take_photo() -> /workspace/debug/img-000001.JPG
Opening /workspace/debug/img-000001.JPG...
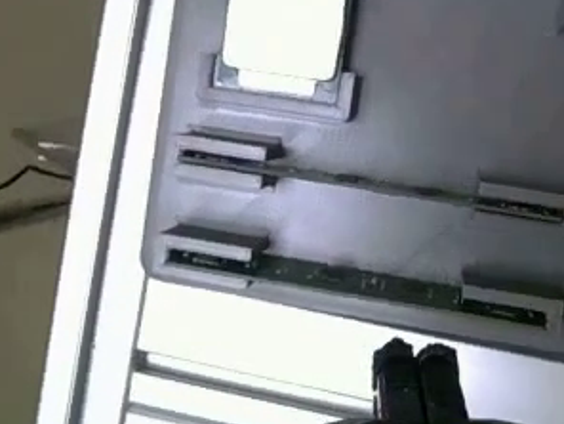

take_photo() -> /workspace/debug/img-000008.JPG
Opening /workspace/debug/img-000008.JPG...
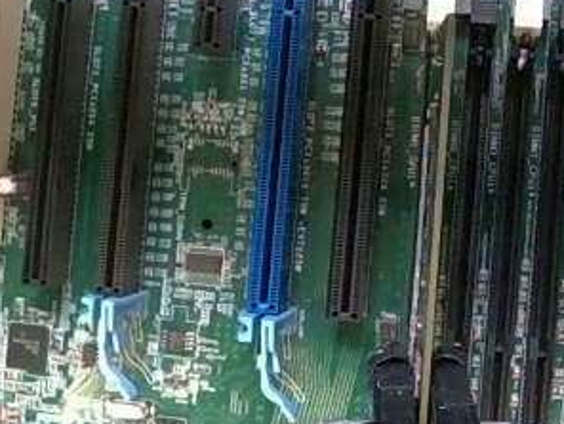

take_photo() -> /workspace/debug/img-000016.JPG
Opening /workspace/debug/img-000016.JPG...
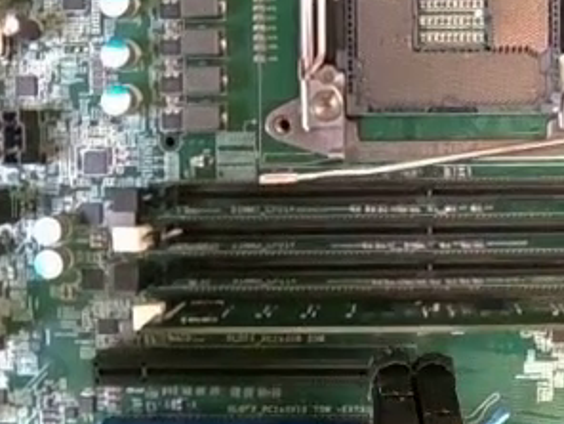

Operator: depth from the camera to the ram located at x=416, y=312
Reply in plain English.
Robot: The depth of the ram located at x=416, y=312 is 202mm.
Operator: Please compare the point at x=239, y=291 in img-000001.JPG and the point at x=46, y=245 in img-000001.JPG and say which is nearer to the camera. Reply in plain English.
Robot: Between the point at x=46, y=245 in img-000001.JPG and the point at x=239, y=291 in img-000001.JPG, the nearer to the camera turns out to be the point at x=239, y=291 in img-000001.JPG.
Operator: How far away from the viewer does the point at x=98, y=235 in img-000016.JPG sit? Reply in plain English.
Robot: The point at x=98, y=235 in img-000016.JPG sits 220mm from the camera.
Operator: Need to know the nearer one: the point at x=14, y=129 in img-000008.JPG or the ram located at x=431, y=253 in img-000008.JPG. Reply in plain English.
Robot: Comparing how far the point at x=14, y=129 in img-000008.JPG and the ram located at x=431, y=253 in img-000008.JPG are from the camera, the nearer is the ram located at x=431, y=253 in img-000008.JPG.
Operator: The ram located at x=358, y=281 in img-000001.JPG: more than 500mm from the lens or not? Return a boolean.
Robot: false
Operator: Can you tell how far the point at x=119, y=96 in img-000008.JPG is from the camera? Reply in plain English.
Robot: The estimated depth of the point at x=119, y=96 in img-000008.JPG from the camera is 199mm.
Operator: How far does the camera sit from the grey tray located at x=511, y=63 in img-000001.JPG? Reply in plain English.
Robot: The grey tray located at x=511, y=63 in img-000001.JPG sits 265mm from the camera.
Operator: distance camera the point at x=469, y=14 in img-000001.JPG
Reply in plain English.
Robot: By my estimate, the point at x=469, y=14 in img-000001.JPG is 267mm from the camera.
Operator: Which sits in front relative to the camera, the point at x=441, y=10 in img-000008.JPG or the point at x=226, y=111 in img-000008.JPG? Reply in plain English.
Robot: From the camera's viewpoint, the closer of the point at x=441, y=10 in img-000008.JPG and the point at x=226, y=111 in img-000008.JPG is the point at x=441, y=10 in img-000008.JPG.
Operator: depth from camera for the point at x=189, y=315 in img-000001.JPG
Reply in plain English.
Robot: The camera sees the point at x=189, y=315 in img-000001.JPG at a depth of 305mm.
